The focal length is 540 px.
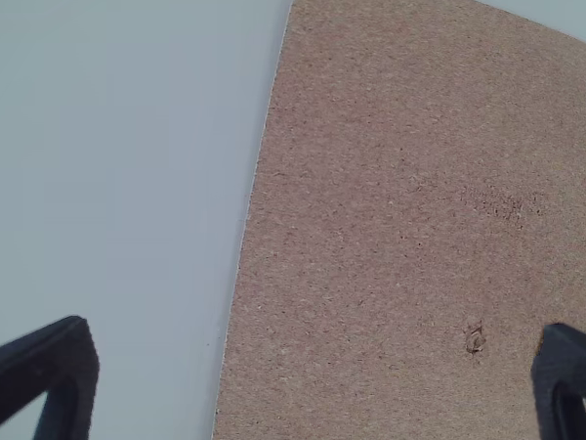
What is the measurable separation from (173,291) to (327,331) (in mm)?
75

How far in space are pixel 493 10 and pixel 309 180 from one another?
152 mm

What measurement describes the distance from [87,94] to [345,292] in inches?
6.47

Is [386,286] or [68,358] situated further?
[386,286]

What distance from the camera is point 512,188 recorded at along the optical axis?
10.29 inches

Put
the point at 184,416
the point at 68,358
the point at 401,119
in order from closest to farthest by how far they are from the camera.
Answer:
the point at 68,358 → the point at 184,416 → the point at 401,119

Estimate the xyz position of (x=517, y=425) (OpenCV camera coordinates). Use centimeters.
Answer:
(11.9, 11.1, 24.8)

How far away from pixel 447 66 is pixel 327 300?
0.14m

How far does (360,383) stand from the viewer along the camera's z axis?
0.24 meters

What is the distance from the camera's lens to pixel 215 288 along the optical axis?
0.25 m

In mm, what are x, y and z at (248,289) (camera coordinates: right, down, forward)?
(-21, 32, 247)

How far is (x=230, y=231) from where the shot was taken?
0.25m

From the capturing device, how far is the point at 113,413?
0.779 ft

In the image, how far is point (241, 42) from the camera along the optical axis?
0.26 m

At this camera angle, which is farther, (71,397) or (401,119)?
(401,119)

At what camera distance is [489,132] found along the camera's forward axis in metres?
0.26

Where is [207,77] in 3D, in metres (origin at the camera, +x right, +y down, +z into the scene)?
(-0.043, -0.071, 0.258)

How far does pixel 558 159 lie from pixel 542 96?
3.8cm

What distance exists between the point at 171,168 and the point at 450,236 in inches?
5.49

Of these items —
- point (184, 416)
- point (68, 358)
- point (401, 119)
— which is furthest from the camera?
point (401, 119)

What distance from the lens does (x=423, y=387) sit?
0.811 ft

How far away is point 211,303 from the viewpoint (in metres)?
0.25

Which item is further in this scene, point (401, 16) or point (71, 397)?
point (401, 16)
